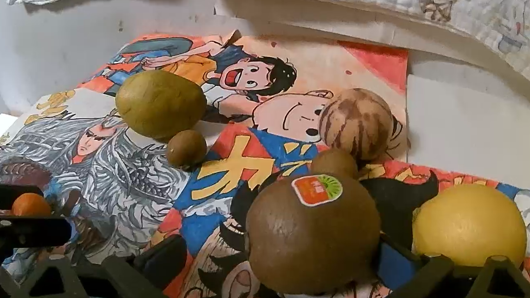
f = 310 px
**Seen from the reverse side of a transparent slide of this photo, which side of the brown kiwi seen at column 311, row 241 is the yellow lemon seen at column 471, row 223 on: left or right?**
Left

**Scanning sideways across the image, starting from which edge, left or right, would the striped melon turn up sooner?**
Right

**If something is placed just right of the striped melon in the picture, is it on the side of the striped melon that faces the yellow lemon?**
Yes

